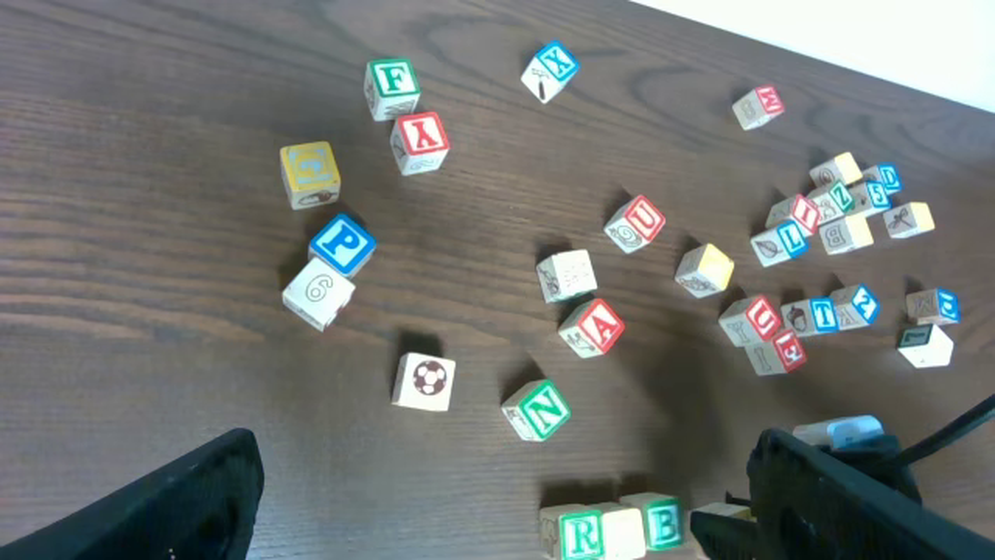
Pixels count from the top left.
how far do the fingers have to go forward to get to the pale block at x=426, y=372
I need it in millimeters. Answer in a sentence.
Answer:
Depth-wise, along the approach, the pale block at x=426, y=372 lies in front of the fingers by 178 mm.
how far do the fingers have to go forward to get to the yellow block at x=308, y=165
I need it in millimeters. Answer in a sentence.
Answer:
Depth-wise, along the approach, the yellow block at x=308, y=165 lies in front of the fingers by 240 mm.
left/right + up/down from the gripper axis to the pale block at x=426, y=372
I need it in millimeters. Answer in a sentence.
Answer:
To center the pale block at x=426, y=372 on the tool axis, the gripper moves 45 mm to the left and 111 mm down.
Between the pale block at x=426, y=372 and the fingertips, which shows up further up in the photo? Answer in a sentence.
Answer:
In the photo, the pale block at x=426, y=372 appears further up.
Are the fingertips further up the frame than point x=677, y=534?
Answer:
Yes.
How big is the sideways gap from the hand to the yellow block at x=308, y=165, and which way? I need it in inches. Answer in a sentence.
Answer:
The lateral move that lines the hand up with the yellow block at x=308, y=165 is 4.7 in to the left.
